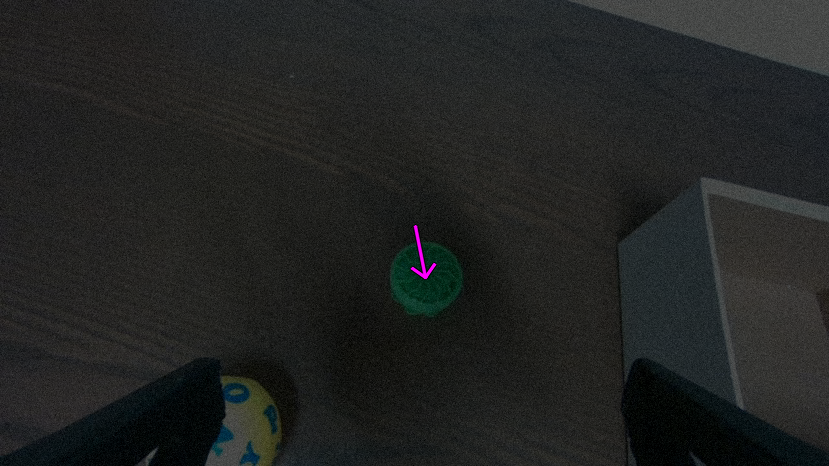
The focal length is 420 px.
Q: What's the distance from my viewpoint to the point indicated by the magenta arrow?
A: approx. 0.294 m
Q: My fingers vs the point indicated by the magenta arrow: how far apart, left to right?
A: 0.005 m right
